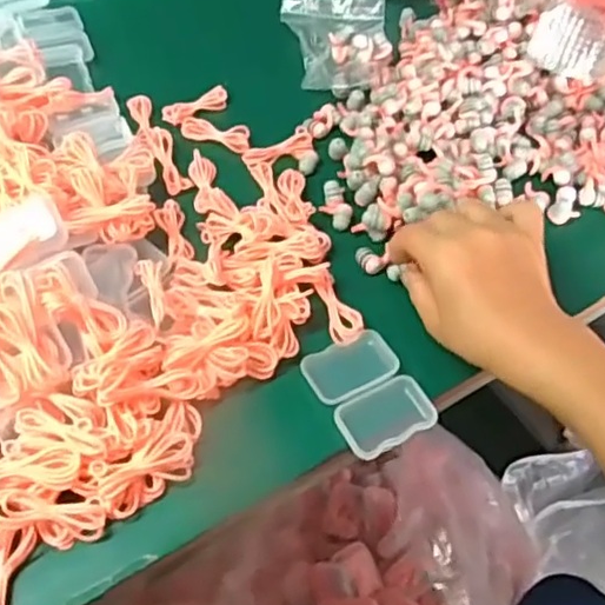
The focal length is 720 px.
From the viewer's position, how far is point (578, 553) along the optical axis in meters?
0.975

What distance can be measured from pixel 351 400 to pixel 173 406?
0.104 meters

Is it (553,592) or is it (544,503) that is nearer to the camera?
(553,592)

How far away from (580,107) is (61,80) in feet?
1.404

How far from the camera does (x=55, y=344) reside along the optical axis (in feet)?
1.363

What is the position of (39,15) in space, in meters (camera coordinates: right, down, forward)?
(-0.241, -0.262, 0.654)

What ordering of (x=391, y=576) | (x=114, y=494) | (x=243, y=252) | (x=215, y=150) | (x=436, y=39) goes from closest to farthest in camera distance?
(x=114, y=494) < (x=243, y=252) < (x=215, y=150) < (x=436, y=39) < (x=391, y=576)

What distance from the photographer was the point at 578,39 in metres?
0.591

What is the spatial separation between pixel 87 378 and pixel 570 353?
264 millimetres

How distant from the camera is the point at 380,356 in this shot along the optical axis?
0.457 meters

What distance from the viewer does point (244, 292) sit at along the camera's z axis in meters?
0.468

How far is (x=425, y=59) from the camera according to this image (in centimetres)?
60.1

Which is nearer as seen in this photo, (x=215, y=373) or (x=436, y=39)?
(x=215, y=373)

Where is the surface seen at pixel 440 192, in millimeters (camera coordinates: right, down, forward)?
(96, -77, 502)

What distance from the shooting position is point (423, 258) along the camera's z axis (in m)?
0.430

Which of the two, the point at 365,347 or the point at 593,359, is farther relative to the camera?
the point at 365,347

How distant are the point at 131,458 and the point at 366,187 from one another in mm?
258

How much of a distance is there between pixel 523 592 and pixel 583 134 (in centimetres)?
42.4

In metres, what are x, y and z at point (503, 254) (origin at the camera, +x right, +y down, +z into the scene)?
(0.114, -0.027, 0.411)

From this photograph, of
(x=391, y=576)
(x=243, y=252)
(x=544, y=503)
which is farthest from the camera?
(x=544, y=503)

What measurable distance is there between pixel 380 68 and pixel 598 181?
0.679 feet

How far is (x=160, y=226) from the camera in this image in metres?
0.514

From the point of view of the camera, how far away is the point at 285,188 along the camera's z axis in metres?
0.534
